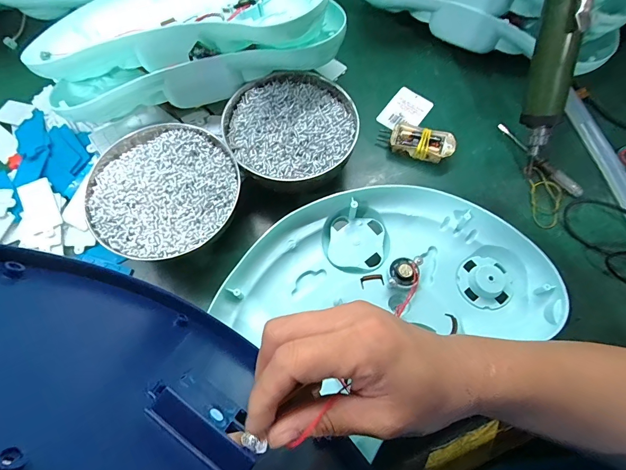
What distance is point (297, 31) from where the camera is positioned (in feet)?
1.07

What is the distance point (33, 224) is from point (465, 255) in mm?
469

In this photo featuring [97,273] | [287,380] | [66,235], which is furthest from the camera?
[66,235]

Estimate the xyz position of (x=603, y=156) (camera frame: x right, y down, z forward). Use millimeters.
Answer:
(352, -95, 419)

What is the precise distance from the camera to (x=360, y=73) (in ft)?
1.57

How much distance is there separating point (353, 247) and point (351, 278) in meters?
0.03

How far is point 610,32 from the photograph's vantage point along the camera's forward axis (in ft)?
1.20

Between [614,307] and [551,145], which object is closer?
[614,307]

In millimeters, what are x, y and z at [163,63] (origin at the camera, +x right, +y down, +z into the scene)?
(-162, -186, 375)

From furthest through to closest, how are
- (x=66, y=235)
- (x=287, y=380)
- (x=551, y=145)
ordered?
1. (x=551, y=145)
2. (x=66, y=235)
3. (x=287, y=380)

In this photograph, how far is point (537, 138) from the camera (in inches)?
15.50

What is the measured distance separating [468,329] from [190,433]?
0.844 feet

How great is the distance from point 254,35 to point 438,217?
0.26 metres

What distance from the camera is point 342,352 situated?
6.50 inches

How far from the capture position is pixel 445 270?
0.35m

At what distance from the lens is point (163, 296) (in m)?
0.28

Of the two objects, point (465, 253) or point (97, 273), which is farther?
point (465, 253)

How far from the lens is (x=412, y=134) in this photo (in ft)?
1.41

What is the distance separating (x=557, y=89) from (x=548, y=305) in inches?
8.89

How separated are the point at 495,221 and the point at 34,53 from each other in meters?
0.52

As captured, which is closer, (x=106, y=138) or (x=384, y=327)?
(x=384, y=327)

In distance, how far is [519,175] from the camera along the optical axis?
42.5 cm

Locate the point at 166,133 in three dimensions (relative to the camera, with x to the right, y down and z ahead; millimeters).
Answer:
(-158, -110, 373)
